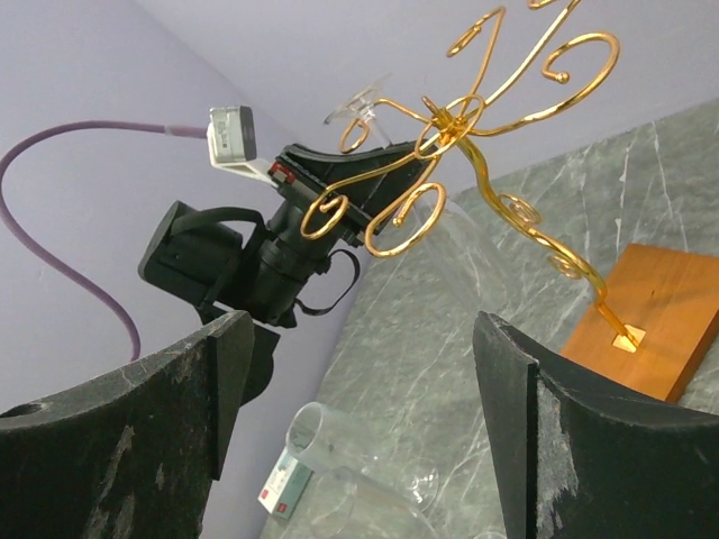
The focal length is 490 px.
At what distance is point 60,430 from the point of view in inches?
2.63

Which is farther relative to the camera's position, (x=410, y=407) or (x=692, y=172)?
(x=410, y=407)

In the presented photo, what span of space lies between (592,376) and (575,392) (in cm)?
1.4

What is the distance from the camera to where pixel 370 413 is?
72.3 cm

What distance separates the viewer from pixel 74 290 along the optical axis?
2.223 feet

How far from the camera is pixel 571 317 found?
0.556 metres

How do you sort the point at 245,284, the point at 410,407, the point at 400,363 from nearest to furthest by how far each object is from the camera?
the point at 245,284
the point at 410,407
the point at 400,363

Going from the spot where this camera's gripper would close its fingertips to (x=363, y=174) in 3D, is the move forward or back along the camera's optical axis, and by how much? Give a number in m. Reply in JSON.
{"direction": "forward", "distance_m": 0.236}

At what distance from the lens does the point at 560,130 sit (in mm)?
706

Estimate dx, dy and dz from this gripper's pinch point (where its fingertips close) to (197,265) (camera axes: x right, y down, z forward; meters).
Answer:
(-0.128, -0.021, 0.238)

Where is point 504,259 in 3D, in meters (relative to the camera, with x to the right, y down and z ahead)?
(0.210, -0.014, 0.695)

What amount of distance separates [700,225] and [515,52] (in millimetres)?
323

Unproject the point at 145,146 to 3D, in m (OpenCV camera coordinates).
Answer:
(-0.334, -0.192, 0.772)

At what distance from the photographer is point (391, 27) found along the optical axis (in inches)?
26.58

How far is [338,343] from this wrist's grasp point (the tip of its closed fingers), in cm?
75.9

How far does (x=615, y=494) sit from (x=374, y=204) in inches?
13.46

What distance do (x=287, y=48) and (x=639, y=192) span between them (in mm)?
562

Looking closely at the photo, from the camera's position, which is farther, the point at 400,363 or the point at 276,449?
the point at 276,449

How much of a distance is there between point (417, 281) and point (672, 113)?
0.439 m

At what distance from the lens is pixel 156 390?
0.092 m

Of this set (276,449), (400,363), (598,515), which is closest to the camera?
(598,515)

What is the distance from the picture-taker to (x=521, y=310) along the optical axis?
0.619 meters

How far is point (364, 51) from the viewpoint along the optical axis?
2.376 feet

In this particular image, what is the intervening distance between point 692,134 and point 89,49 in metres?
0.848

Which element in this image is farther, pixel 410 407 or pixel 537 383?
pixel 410 407

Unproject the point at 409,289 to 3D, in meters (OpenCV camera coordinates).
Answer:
(0.086, 0.033, 0.832)

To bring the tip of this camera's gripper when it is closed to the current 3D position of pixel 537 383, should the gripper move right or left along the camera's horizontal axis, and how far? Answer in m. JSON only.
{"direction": "right", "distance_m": 0.032}
